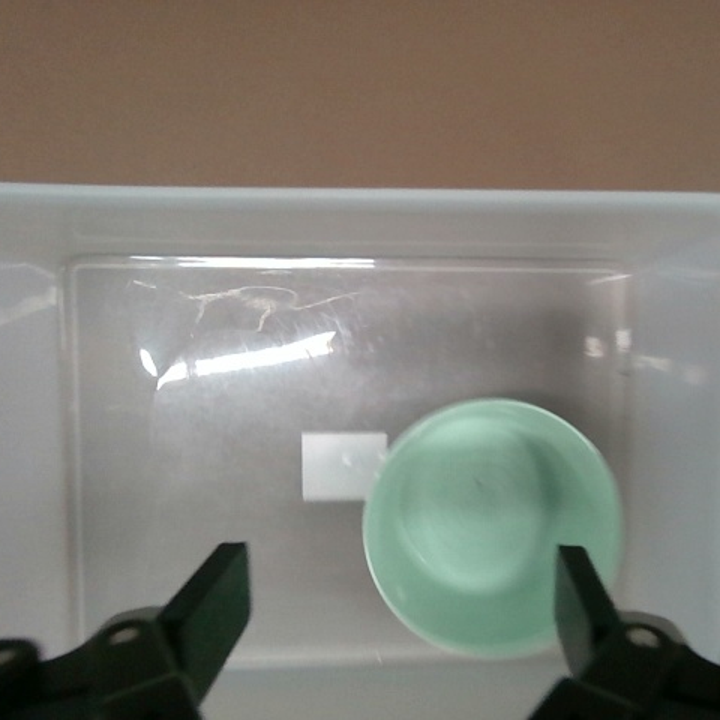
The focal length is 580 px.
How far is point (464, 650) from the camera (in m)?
0.262
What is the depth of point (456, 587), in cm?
31.4
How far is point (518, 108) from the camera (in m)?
0.307
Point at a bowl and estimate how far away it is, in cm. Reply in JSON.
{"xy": [491, 518], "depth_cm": 31.6}
